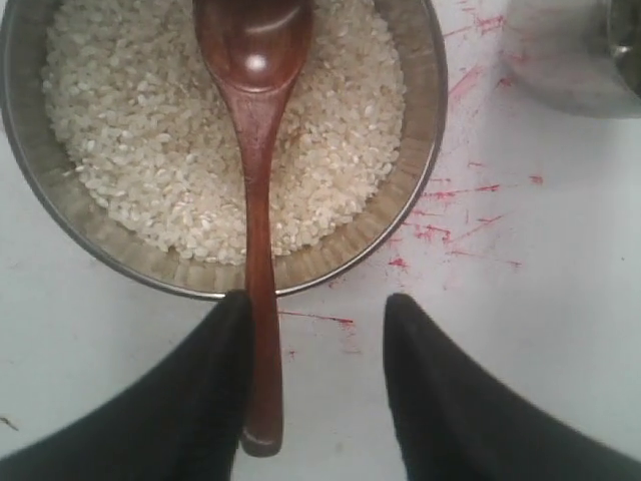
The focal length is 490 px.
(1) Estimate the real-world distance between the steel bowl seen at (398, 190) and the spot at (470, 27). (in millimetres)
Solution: 105
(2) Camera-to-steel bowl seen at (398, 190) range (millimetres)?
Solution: 183
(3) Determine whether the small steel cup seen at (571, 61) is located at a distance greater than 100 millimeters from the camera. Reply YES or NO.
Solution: YES
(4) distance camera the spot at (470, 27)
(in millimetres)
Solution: 237
